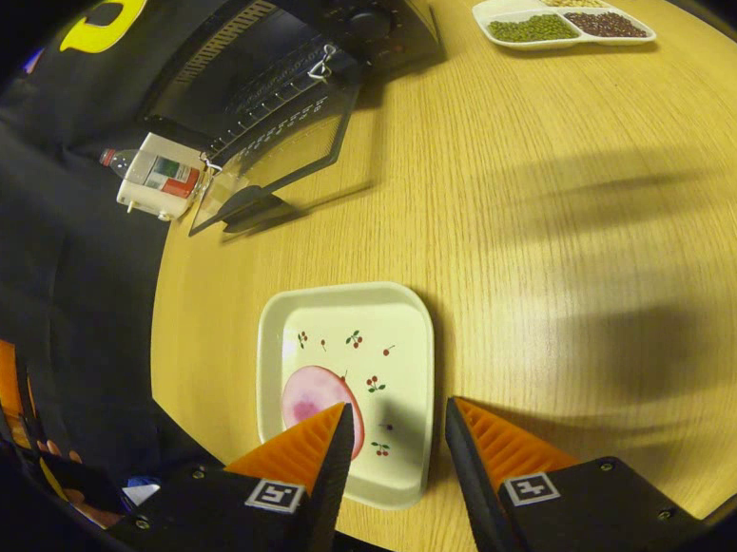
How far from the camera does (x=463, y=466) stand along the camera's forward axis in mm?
90

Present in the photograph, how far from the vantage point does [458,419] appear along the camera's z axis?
0.112m

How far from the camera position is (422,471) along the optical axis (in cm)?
12.2

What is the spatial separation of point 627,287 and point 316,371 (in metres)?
0.184

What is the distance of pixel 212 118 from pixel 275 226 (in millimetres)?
230

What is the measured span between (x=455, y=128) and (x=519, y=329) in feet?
0.484

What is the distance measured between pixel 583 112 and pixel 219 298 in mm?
377

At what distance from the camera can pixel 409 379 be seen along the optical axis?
14.8 cm

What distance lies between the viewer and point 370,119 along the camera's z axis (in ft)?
0.750

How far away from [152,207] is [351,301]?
539mm

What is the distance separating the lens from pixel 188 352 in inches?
13.95

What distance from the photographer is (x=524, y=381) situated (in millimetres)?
117

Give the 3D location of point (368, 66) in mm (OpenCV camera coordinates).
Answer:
(-5, -203, 201)

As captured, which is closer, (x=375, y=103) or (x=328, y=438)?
(x=328, y=438)

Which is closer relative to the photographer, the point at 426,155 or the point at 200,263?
the point at 426,155

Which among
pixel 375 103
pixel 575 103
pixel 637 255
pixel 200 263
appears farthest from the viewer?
pixel 200 263

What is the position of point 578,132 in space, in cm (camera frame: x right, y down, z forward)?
(11.3, -9.1, 12.0)

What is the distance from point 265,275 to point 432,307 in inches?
6.49

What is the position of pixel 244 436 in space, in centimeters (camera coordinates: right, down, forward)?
(-12.4, 17.5, 24.0)

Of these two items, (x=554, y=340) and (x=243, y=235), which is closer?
(x=554, y=340)

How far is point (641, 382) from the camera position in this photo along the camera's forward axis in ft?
0.268

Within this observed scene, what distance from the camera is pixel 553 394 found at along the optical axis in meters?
0.106

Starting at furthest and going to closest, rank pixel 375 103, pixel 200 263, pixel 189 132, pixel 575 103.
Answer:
pixel 200 263 → pixel 189 132 → pixel 375 103 → pixel 575 103
